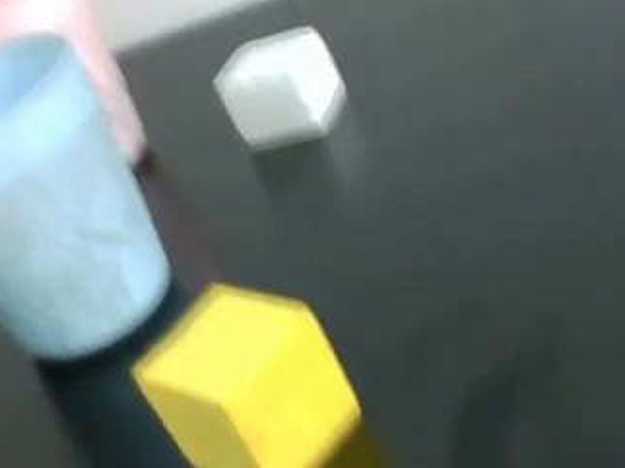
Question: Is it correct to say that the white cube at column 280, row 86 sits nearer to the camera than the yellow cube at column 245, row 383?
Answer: no

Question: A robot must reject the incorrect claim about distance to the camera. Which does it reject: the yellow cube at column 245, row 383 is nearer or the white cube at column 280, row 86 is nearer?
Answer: the white cube is nearer

